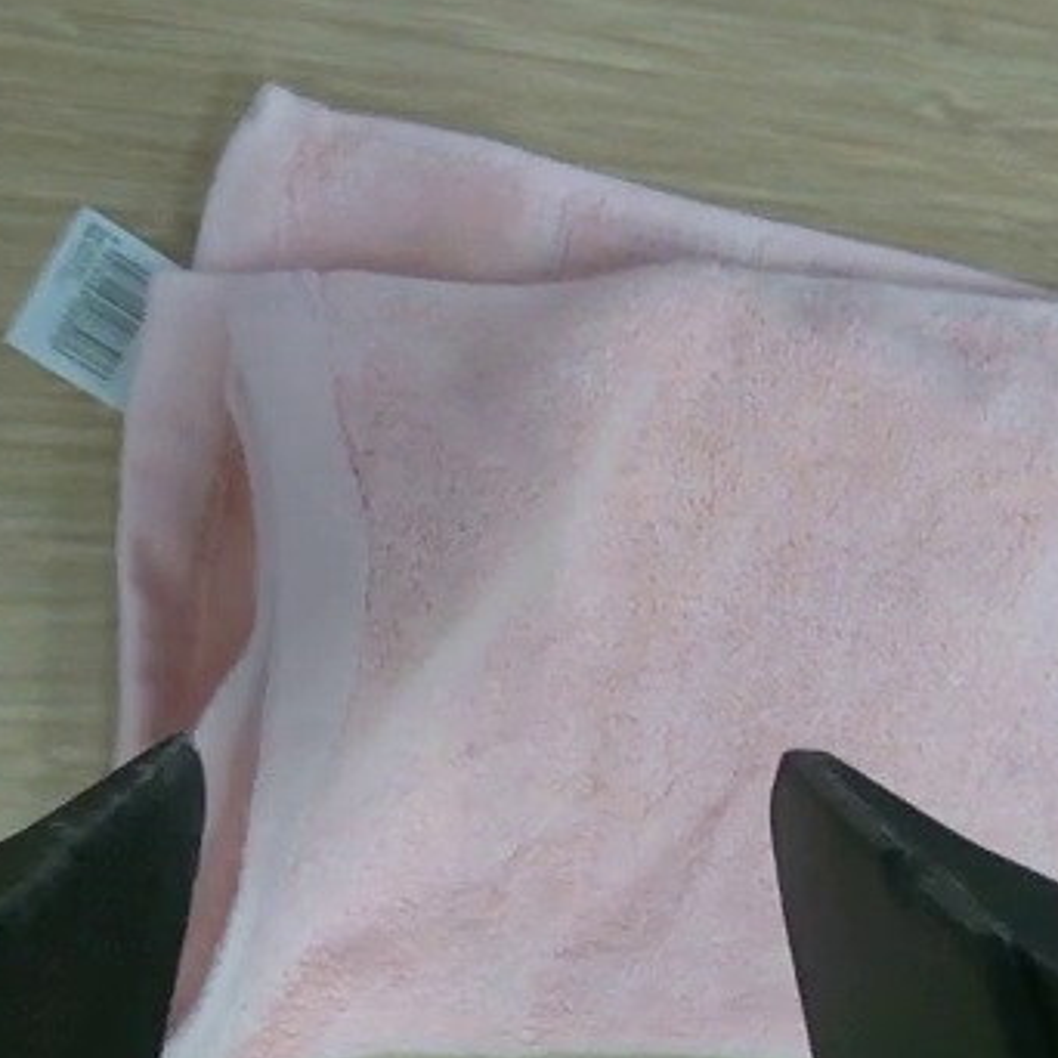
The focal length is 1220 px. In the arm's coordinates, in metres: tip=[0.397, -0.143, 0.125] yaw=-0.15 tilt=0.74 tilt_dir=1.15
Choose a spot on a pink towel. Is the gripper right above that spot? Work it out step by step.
Pink towel: at (561, 493)
Spot straight below the gripper: (379, 632)
Offset right in the picture ≈ 0.039 m
Offset up in the picture ≈ 0.027 m
Picture right, in the arm's axes = (cos(yaw), sin(yaw)) = (cos(-0.15), sin(-0.15)) = (0.989, -0.149)
Picture up, in the arm's axes = (-sin(yaw), cos(yaw)) = (0.149, 0.989)
Move = offset right × picture right + offset up × picture up = 0.039 × (0.989, -0.149) + 0.027 × (0.149, 0.989) = (0.043, 0.021) m
New position = tip + move = (0.397, -0.143) + (0.043, 0.021) = (0.440, -0.122) m
Length of the move = √(0.043² + 0.021²) = 0.048 m
Lined up (within 0.02 m)? 0.048 ≥ 0.02, so no
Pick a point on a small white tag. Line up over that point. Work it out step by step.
Small white tag: at (78, 323)
Spot straight below the gripper: (379, 632)
Offset right in the picture ≈ -0.056 m
Offset up in the picture ≈ 0.061 m
Picture right, in the arm's axes = (cos(yaw), sin(yaw)) = (cos(-0.15), sin(-0.15)) = (0.989, -0.149)
Picture up, in the arm's axes = (-sin(yaw), cos(yaw)) = (0.149, 0.989)
Move = offset right × picture right + offset up × picture up = -0.056 × (0.989, -0.149) + 0.061 × (0.149, 0.989) = (-0.046, 0.069) m
New position = tip + move = (0.397, -0.143) + (-0.046, 0.069) = (0.351, -0.074) m
Length of the move = √((-0.046)² + 0.069²) = 0.083 m
Lined up already (within 0.02 m)? 0.083 ≥ 0.02, so no
